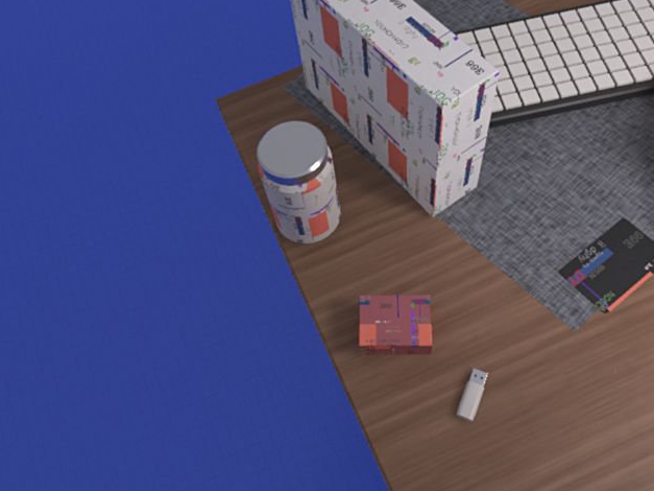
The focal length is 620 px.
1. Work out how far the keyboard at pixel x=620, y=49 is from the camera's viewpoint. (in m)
0.65 meters
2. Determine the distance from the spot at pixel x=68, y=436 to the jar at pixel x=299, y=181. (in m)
1.21 meters
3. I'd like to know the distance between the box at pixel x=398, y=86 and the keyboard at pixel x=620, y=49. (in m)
0.30 meters
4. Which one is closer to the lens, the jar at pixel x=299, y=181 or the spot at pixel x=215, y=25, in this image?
The jar at pixel x=299, y=181
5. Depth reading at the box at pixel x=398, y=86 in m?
0.50 meters
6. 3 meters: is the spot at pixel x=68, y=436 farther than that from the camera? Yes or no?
No
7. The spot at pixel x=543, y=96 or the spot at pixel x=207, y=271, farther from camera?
The spot at pixel x=207, y=271
